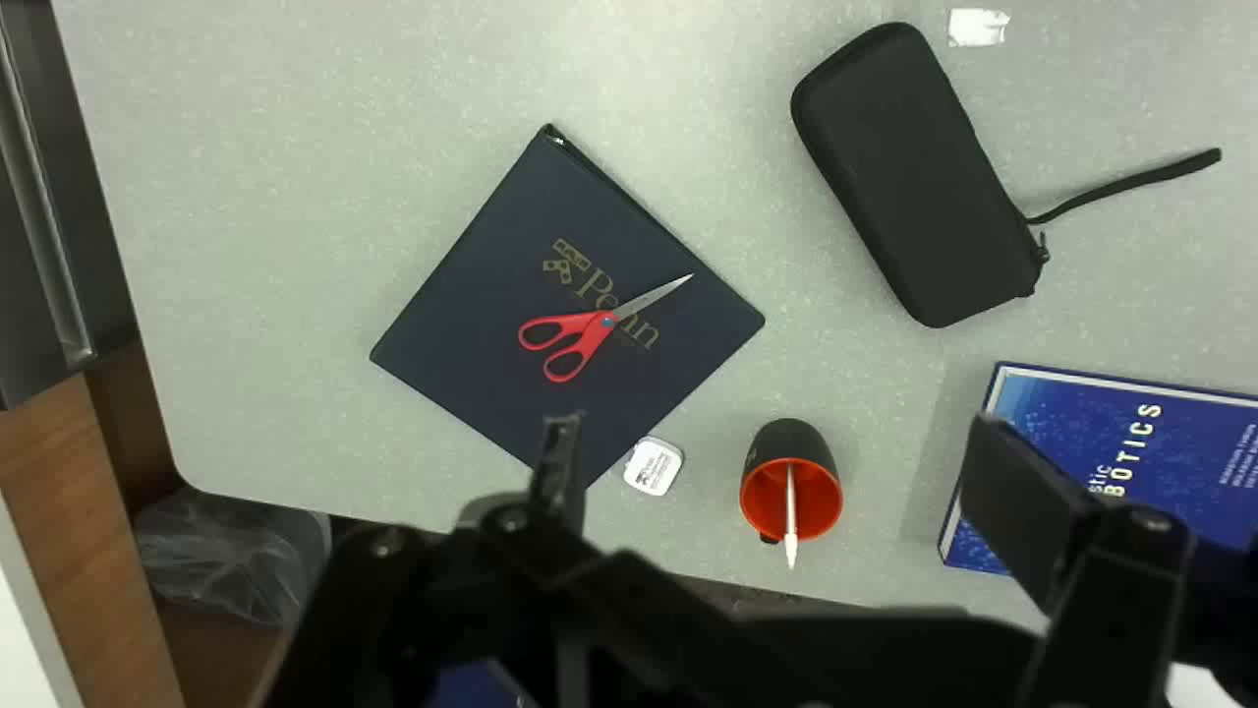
Can I get the width of the small white box? I need it in mm. about 53 millimeters
How far away from the viewer does the pen sit? I need it in mm. about 653 millimeters
Across, is the dark binder bigger than 640 millimeters? no
